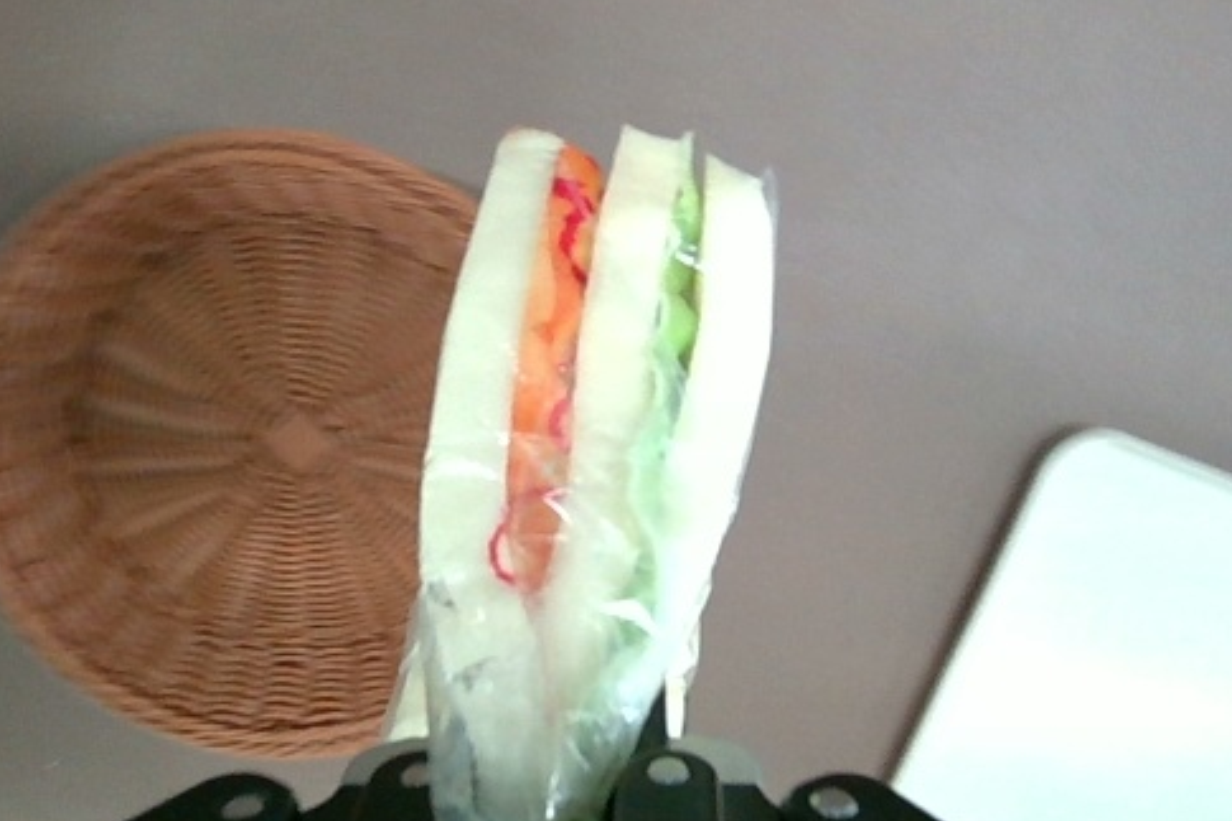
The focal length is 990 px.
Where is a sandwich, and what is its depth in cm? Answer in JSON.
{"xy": [590, 489], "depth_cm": 12.5}
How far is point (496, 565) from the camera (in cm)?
12.1
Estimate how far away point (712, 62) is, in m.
0.474
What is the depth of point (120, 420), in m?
0.475
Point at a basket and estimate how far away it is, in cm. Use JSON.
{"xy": [184, 438], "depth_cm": 47.8}
